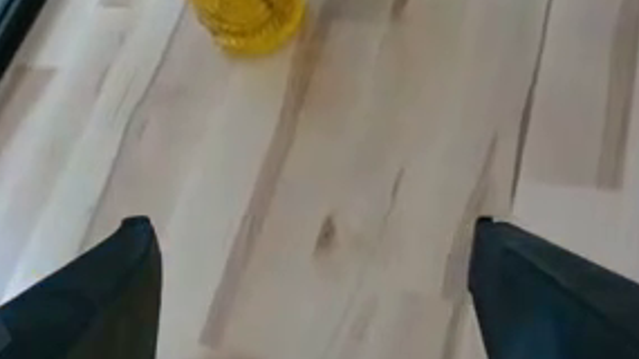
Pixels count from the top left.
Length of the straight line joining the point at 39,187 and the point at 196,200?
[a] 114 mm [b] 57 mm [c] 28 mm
[a]
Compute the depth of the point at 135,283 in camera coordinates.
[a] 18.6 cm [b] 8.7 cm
[b]
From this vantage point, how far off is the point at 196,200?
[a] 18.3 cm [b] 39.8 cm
[b]
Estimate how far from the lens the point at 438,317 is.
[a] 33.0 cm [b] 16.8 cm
[a]
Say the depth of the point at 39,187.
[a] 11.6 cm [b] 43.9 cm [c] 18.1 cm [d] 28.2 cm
[b]
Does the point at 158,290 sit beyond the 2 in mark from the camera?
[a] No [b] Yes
[b]
